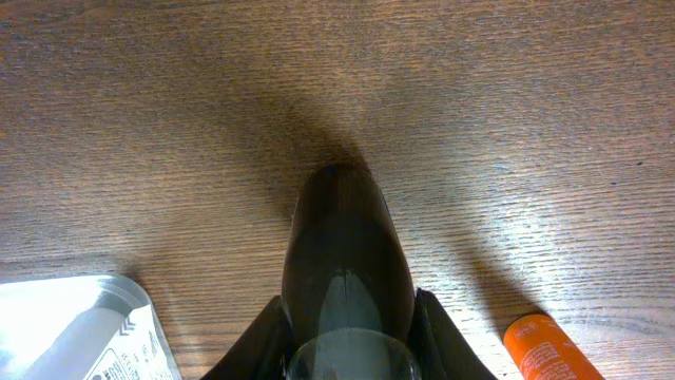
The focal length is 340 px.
Prompt: The spot at pixel (496, 333) and the spot at pixel (633, 122): which of them is farther from the lens?
Response: The spot at pixel (496, 333).

Prompt: The spot at pixel (309, 217) and the spot at pixel (539, 91): which of them is farther from the lens?
Response: The spot at pixel (539, 91).

Prompt: Find the depth of the spot at pixel (204, 112). Round it.
Response: 13 cm.

